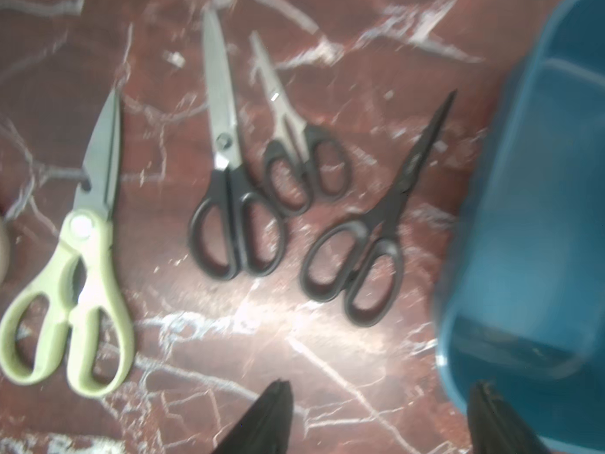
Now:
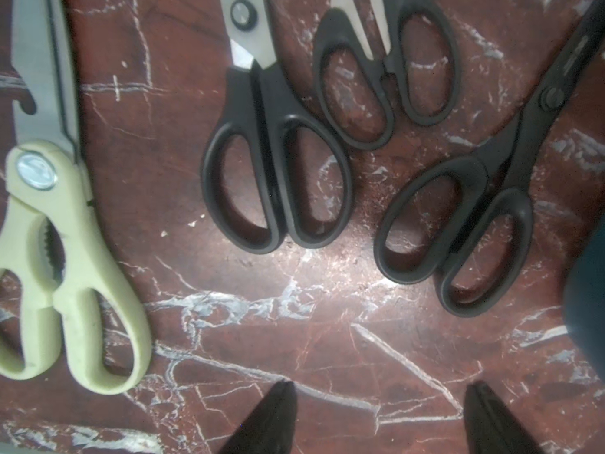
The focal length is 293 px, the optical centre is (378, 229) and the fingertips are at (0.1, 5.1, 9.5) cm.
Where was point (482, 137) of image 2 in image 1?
[367, 208]
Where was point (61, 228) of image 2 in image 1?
[89, 262]
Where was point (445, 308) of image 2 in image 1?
[351, 323]
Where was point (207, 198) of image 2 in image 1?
[190, 244]
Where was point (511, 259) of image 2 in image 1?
[393, 285]
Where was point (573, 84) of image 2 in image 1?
[415, 178]
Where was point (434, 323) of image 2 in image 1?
[346, 336]
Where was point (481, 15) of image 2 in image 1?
[361, 143]
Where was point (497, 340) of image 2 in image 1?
[393, 350]
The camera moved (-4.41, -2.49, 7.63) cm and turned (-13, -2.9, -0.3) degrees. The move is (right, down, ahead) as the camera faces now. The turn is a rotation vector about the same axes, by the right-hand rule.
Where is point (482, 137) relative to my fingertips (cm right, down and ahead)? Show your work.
In image 1: (367, 208)
Lens distortion: small
Without the rotation = (367, 208) rotated by (13, 2.9, 0.3) degrees = (382, 139)
Parallax in x = 382 − 482 = -100 px
Pixels from centre = 382 − 378 = 4 px
Depth = (focal length × move right − pixels from centre × move ahead) ÷ parallax = (293 × (-4.41) − 4 × 7.63) ÷ (-100) = (-1292.13 − 30.52) ÷ (-100) = -1322.65 ÷ (-100) = 13.2 cm
Right of the camera ≈ 4.7 cm
Down from the camera ≈ -3.9 cm
From the fingertips = (right, down, depth) − fingertips = (4.7, -3.9, 13.2) − (0.1, 5.1, 9.5) = (4.6, -9.0, 3.7) cm
Between the fingers? no
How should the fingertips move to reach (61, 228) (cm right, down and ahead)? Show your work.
In image 1: (89, 262)
Lens distortion: small
Without the rotation = (89, 262) rotated by (13, 2.9, 0.3) degrees = (117, 194)
Parallax in x = 117 − 61 = 56 px
Pixels from centre = 117 − 378 = -261 px
Depth = (focal length × move right − pixels from centre × move ahead) ÷ parallax = (293 × (-4.41) − (-261) × 7.63) ÷ 56 = (-1292.13 − (-1991.43)) ÷ 56 = 699.3 ÷ 56 = 12.5 cm
Right of the camera = (x − centre x) × depth ÷ focal length = (61 − 378) × 12.5 ÷ 293 = -13.5 cm
Down from the camera = (y − centre y) × depth ÷ focal length = (228 − 229) × 12.5 ÷ 293 = 0.0 cm
From the fingertips = (right, down, depth) − fingertips = (-13.5, 0.0, 12.5) − (0.1, 5.1, 9.5) = (-13.6, -5.1, 3.0) cm
Between the fingers? no
